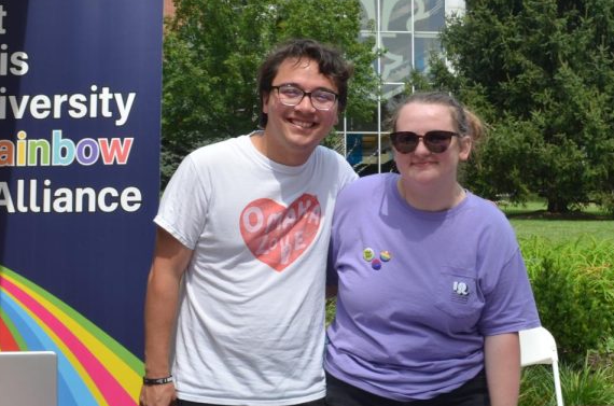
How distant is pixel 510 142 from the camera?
17104 millimetres

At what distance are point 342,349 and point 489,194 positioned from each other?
16281 millimetres

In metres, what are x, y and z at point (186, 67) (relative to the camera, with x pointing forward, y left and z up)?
(24.08, 3.31, 3.76)

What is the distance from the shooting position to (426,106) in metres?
2.56

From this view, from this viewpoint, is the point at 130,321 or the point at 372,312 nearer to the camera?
the point at 372,312

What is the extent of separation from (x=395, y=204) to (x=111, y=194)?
114 cm

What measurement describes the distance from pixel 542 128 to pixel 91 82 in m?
15.2

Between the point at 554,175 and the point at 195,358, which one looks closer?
the point at 195,358

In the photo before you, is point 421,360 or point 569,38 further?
point 569,38

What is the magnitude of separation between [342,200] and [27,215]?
48.1 inches

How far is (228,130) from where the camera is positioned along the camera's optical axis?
24528mm

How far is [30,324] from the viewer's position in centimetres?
326

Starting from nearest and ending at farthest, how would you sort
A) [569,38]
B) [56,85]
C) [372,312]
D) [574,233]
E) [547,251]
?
[372,312] → [56,85] → [547,251] → [574,233] → [569,38]

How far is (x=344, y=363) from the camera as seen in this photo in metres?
2.69

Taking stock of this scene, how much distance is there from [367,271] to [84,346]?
4.03 ft

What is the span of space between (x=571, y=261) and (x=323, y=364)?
4.56m

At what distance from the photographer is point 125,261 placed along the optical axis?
326cm

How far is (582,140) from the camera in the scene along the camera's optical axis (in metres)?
17.2

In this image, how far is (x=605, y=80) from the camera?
56.9ft

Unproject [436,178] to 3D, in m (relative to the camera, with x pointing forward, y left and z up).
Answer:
(2.55, -0.39, 0.07)

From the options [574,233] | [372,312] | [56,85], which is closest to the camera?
[372,312]

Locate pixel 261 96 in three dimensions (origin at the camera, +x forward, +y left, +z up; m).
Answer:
(2.82, 0.15, 0.35)

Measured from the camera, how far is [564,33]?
17.3 metres
